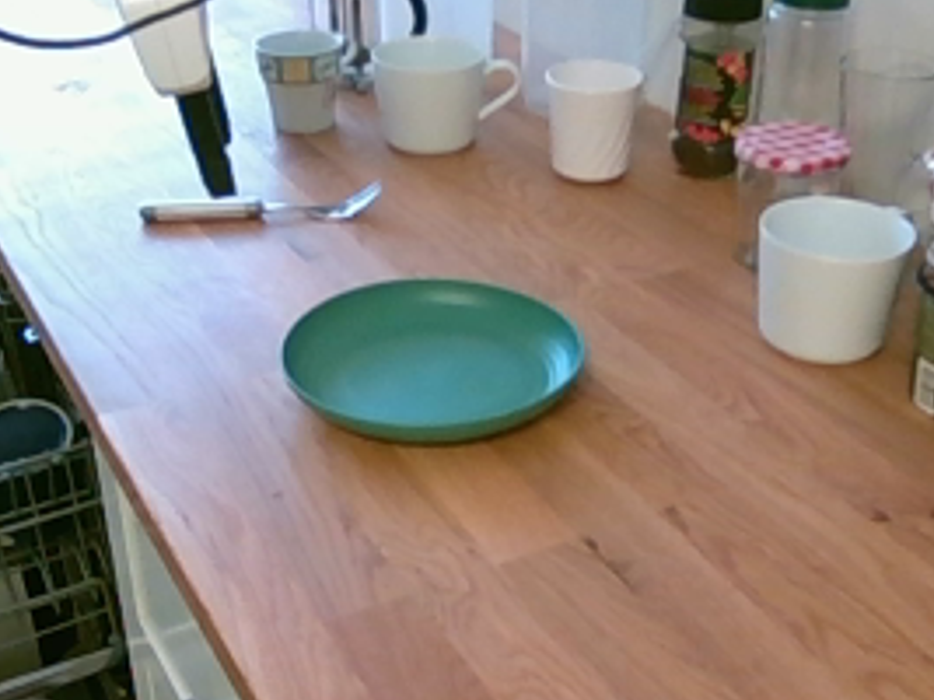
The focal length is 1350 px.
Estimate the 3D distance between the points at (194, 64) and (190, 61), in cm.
0.3
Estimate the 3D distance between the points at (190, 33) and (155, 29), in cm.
2.1
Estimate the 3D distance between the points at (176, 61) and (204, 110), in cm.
6.6
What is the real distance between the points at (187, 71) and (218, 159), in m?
0.096
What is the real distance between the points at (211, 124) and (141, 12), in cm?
10.4
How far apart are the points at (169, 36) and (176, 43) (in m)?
0.006
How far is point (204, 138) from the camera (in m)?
0.906
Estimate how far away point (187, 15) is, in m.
0.814
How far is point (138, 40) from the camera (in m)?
0.817
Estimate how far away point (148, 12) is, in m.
0.810
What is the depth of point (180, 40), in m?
0.820
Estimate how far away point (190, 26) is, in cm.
81.7
